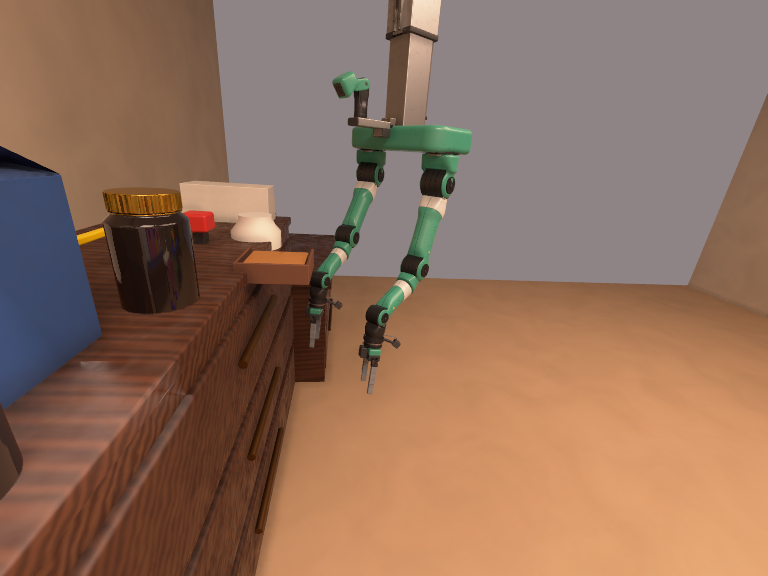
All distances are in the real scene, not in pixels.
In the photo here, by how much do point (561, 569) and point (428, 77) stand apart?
1666mm

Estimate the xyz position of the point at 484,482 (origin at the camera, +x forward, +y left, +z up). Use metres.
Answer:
(1.321, -0.389, -0.753)

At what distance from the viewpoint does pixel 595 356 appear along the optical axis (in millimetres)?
2281

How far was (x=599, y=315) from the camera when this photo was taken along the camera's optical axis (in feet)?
9.640

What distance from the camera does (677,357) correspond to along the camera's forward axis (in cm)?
234.6

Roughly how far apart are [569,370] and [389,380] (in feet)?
3.714

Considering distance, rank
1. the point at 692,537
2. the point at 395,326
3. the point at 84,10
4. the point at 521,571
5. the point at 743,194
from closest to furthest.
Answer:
1. the point at 521,571
2. the point at 692,537
3. the point at 84,10
4. the point at 395,326
5. the point at 743,194

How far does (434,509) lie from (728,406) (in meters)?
1.843

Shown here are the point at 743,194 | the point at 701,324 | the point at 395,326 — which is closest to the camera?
the point at 395,326

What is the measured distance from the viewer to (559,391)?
1.895 m

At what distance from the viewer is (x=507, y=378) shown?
6.484 ft

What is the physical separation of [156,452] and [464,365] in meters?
1.849

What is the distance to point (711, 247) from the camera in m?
3.650

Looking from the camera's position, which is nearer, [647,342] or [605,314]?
[647,342]

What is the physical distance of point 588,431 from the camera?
5.313 feet

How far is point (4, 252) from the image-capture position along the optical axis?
346 millimetres

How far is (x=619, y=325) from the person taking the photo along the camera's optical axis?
9.100 feet

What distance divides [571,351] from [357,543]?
1878 millimetres

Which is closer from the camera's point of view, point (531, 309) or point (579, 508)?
point (579, 508)

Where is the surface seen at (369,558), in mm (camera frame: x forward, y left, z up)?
(1044, 44, -827)

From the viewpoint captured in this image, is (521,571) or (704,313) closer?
(521,571)

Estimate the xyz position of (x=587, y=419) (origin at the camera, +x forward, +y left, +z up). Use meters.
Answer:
(1.697, -1.011, -0.654)

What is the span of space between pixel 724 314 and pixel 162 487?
439.2 centimetres
